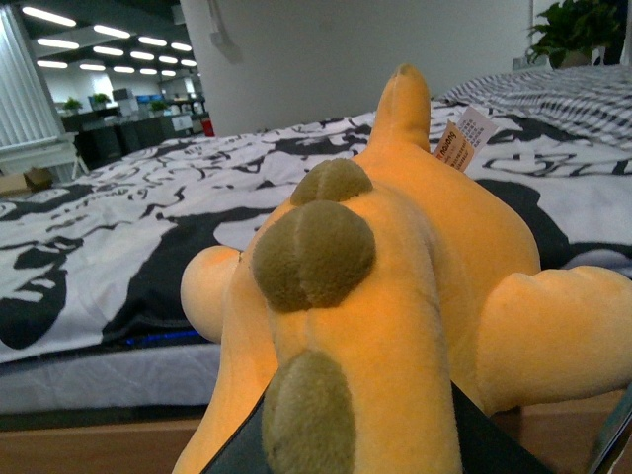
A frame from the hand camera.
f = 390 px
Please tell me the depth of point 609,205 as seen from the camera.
around 28.1 cm

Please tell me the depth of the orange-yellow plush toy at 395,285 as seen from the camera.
around 6.8 cm

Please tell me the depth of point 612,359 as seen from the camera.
around 11.8 cm

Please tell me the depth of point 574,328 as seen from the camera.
around 12.0 cm

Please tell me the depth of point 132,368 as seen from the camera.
around 31.7 cm

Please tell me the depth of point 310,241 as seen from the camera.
around 6.5 cm

